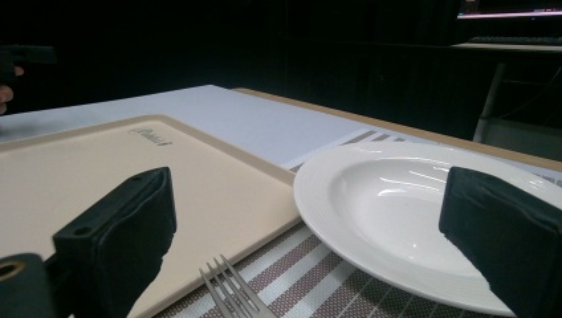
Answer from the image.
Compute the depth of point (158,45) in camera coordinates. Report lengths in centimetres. 89.1
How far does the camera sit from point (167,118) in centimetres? 48.1
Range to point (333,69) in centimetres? 153.0
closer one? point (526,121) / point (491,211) point (491,211)
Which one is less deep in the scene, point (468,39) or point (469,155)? point (469,155)
